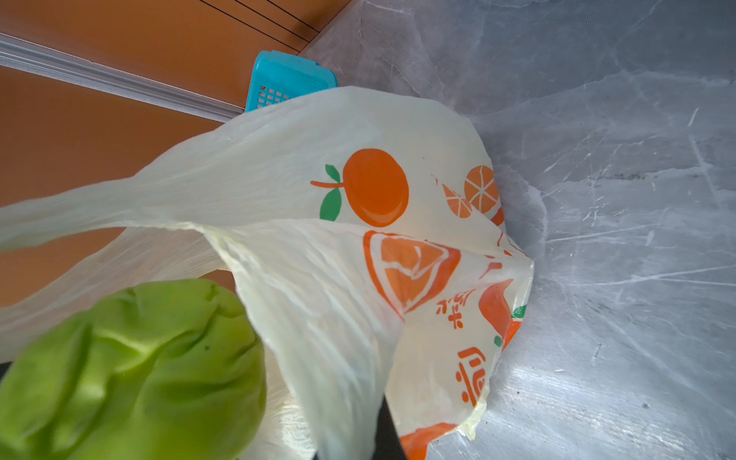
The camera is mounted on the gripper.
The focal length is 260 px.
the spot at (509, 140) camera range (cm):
27.2
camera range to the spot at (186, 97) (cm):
70.6
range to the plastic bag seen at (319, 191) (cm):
13.2
